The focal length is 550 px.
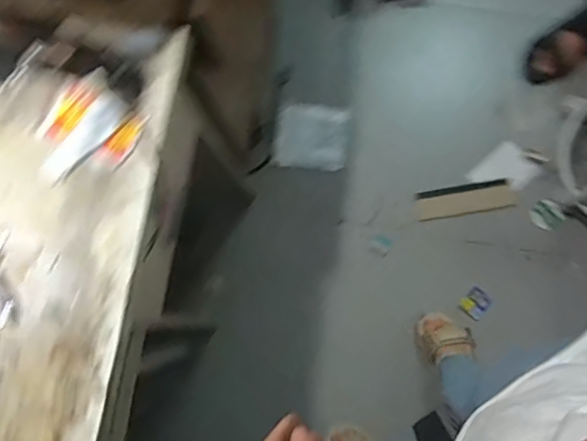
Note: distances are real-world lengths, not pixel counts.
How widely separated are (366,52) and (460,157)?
0.343 meters

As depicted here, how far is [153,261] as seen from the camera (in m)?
0.717

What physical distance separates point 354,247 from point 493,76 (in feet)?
1.736

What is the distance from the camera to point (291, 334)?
1.333 metres

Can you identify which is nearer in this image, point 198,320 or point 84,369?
point 84,369

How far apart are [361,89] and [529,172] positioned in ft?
1.448

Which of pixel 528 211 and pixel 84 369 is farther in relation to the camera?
pixel 528 211

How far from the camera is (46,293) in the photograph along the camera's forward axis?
568mm

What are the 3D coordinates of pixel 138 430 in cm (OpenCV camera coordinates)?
(-32.9, 44.5, 117.5)

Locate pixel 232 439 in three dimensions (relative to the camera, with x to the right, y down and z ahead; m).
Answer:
(-0.138, 0.499, 1.262)

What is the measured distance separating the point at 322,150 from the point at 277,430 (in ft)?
3.083

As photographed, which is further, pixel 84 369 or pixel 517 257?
pixel 517 257

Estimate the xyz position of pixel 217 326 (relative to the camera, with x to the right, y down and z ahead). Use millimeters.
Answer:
(-181, 252, 1318)

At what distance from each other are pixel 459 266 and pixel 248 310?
0.512 metres

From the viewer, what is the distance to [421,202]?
1.308 meters

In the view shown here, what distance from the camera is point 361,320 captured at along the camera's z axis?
4.312 ft

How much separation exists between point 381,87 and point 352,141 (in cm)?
15.1

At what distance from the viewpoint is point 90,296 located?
22.42 inches

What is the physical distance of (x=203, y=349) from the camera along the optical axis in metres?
1.295

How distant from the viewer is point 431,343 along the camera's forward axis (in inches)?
46.79

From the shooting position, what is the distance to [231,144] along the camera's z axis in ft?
3.241
